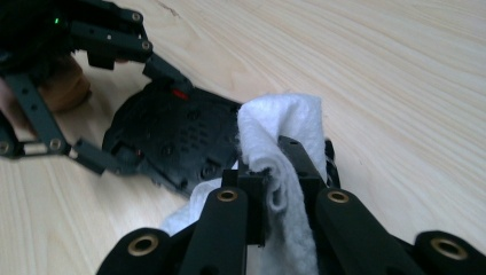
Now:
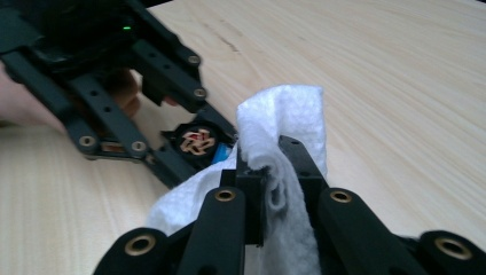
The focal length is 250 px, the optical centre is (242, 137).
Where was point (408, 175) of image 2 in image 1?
[339, 107]
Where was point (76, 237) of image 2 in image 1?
[29, 217]
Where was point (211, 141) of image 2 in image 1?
moved
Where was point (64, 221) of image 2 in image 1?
[18, 205]
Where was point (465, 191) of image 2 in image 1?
[392, 113]
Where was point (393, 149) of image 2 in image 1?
[327, 84]
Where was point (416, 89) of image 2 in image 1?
[354, 22]
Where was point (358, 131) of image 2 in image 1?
[293, 73]
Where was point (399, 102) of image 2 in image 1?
[336, 37]
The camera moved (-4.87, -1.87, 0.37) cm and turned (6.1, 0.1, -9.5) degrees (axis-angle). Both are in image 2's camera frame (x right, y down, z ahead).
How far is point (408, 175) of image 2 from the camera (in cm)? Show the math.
In image 1: (339, 107)
Lens distortion: small
With the camera's turn undone = (339, 107) rotated by (-6.1, -0.1, 9.5) degrees = (340, 150)
Shift in x = 340 - 408 = -68 px
Pixels from centre = 340 - 242 = 98 px
Depth = (focal length * move right - pixels from centre * move ahead) / shift = (250 * (-4.87) - 98 * 0.37) / (-68) = (-1217.5 - 36.26) / (-68) = -1253.76 / (-68) = 18.4 cm
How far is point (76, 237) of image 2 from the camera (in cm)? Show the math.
In image 1: (29, 217)
Lens distortion: small
With the camera's turn undone = (29, 217) rotated by (-6.1, -0.1, 9.5) degrees = (8, 209)
Shift in x = 8 - 76 = -68 px
Pixels from centre = 8 - 242 = -234 px
Depth = (focal length * move right - pixels from centre * move ahead) / shift = (250 * (-4.87) - (-234) * 0.37) / (-68) = (-1217.5 - (-86.58)) / (-68) = -1130.92 / (-68) = 16.6 cm
